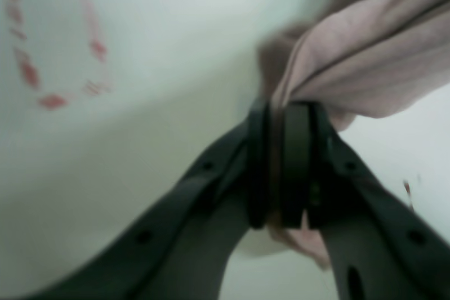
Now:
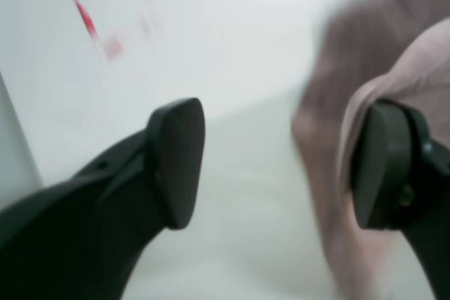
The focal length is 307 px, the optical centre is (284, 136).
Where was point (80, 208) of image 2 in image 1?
on the gripper
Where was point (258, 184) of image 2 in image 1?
hidden
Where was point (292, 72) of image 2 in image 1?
hidden
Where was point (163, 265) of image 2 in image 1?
out of view
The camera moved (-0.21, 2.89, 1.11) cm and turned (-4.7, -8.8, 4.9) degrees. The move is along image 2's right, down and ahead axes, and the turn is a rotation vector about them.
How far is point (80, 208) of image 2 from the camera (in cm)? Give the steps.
Match in image 1: it moves with the camera, so can't triangulate
Depth ≈ 6.5 cm
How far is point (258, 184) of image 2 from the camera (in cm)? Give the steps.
Match in image 1: hidden, so can't triangulate
Depth ≈ 27.0 cm
